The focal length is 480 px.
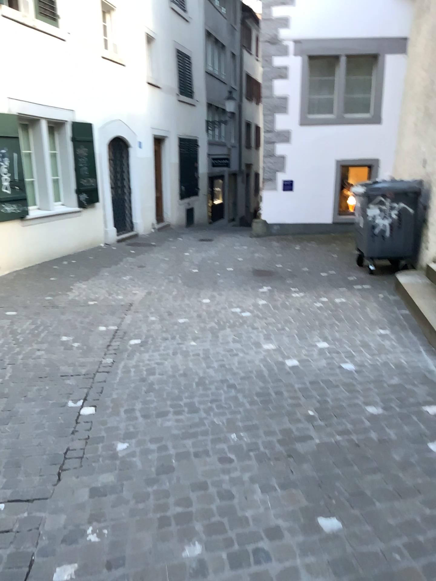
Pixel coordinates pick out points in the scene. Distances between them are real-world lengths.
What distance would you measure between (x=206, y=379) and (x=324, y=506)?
174 cm

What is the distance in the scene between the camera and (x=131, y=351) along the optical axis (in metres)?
4.49

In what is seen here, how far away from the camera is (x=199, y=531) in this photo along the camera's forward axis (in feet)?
6.67

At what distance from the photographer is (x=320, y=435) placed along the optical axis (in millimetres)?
2756

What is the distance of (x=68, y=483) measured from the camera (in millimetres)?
2461

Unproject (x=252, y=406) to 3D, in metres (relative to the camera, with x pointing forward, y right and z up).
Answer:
(3.22, 0.23, -0.81)

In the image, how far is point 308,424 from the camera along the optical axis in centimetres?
290

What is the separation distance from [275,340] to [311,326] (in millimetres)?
518

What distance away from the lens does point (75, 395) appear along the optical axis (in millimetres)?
3590

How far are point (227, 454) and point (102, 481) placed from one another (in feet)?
2.19

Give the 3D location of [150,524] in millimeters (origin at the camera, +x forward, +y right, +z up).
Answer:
(2109, -292, -1046)

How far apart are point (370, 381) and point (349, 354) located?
573 mm

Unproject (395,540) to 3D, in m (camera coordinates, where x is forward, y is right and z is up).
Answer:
(1.89, 0.69, -1.00)

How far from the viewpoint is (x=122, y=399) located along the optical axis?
3484 millimetres

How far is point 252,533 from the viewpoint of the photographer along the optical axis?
1993mm

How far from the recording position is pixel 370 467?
7.86ft

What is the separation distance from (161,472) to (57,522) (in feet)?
1.85
